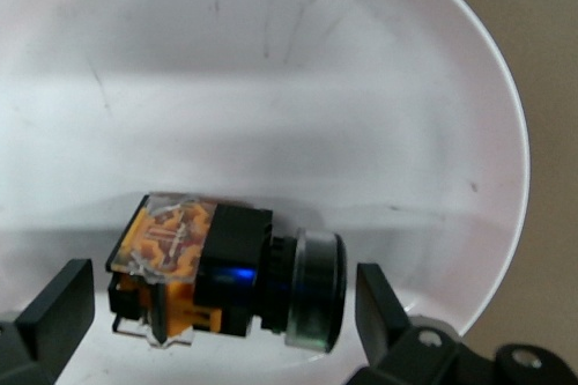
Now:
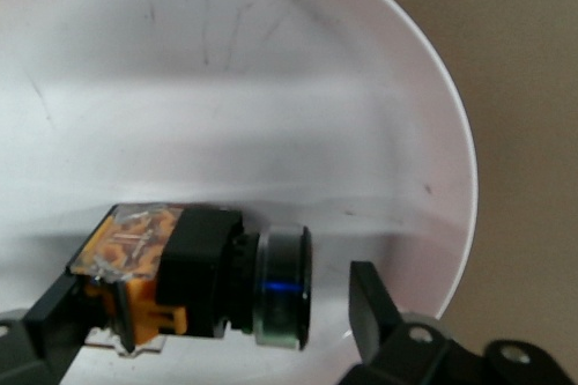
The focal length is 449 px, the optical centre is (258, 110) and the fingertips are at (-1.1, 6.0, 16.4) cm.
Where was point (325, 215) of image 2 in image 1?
[370, 210]
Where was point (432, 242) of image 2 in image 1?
[475, 239]
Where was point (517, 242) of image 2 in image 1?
[554, 241]
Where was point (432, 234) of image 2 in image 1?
[476, 231]
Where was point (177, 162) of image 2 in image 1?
[230, 154]
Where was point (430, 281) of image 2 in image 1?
[469, 279]
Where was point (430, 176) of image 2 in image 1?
[478, 174]
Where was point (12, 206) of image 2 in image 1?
[63, 191]
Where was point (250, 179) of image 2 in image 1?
[299, 173]
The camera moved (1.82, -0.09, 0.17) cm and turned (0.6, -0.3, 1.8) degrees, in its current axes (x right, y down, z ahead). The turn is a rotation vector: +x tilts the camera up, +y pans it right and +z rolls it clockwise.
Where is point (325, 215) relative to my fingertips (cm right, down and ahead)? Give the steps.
Same point in image 1: (370, 210)
Lens distortion: small
Without the rotation = (370, 210) rotated by (-0.6, 0.3, -1.8) degrees = (376, 211)
Disparity in x = 376 - 325 = 51 px
Pixels from centre = 376 - 258 = 118 px
Depth = (focal length · move right - pixels from centre · move ahead) / disparity = (449 · 1.82 - 118 · 0.17) / 51 = (817.18 - 20.06) / 51 = 797.12 / 51 = 15.6 cm
Right of the camera = (x - centre x) · depth / focal length = (325 - 258) · 15.6 / 449 = 2.3 cm
Down from the camera = (y - centre y) · depth / focal length = (215 - 110) · 15.6 / 449 = 3.6 cm
From the fingertips = (right, down, depth) - fingertips = (2.3, 3.6, 15.6) - (-1.1, 6.0, 16.4) = (3.4, -2.4, -0.8) cm
Between the fingers? no
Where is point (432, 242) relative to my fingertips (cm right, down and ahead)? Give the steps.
Same point in image 1: (475, 239)
Lens distortion: small
Without the rotation = (475, 239) rotated by (-0.6, 0.3, -1.8) degrees = (483, 237)
Disparity in x = 483 - 432 = 51 px
Pixels from centre = 483 - 258 = 225 px
Depth = (focal length · move right - pixels from centre · move ahead) / disparity = (449 · 1.82 - 225 · 0.17) / 51 = (817.18 - 38.25) / 51 = 778.93 / 51 = 15.3 cm
Right of the camera = (x - centre x) · depth / focal length = (432 - 258) · 15.3 / 449 = 5.9 cm
Down from the camera = (y - centre y) · depth / focal length = (242 - 110) · 15.3 / 449 = 4.5 cm
From the fingertips = (right, down, depth) - fingertips = (5.9, 4.5, 15.3) - (-1.1, 6.0, 16.4) = (7.0, -1.5, -1.1) cm
Between the fingers? no
